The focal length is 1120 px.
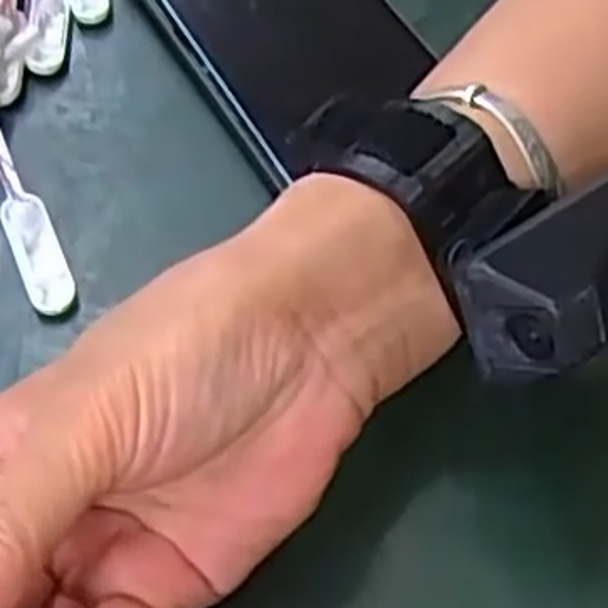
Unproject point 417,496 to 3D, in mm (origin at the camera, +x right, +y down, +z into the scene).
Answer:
(30, 52, 307)

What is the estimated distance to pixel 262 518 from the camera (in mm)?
268

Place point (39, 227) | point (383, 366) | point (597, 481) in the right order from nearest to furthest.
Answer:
point (383, 366) < point (597, 481) < point (39, 227)

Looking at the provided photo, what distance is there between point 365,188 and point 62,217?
12.9cm

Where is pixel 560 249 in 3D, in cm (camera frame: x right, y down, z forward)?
(6.1, -1.3, 27.3)

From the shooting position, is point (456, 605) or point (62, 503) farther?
point (456, 605)

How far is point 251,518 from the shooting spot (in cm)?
26.7

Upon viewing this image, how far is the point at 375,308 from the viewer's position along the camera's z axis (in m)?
0.276

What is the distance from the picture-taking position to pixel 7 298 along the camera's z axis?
347mm

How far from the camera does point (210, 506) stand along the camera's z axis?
0.269 m

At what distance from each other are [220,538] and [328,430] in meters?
0.036

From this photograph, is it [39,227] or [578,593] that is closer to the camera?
[578,593]

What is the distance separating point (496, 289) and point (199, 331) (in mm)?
68

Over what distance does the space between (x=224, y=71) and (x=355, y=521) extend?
0.545 ft

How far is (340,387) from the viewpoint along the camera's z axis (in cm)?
26.9

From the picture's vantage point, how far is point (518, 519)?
30.9 centimetres

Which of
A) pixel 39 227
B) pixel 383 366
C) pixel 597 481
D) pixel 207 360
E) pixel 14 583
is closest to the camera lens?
pixel 14 583

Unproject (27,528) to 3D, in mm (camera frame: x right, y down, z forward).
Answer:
(-56, 45, 225)

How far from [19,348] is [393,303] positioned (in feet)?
0.416

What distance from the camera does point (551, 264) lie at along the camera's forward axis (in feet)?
0.881

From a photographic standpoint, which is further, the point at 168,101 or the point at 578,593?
the point at 168,101

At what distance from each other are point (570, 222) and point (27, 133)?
19.9 cm

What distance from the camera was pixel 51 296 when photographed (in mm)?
346
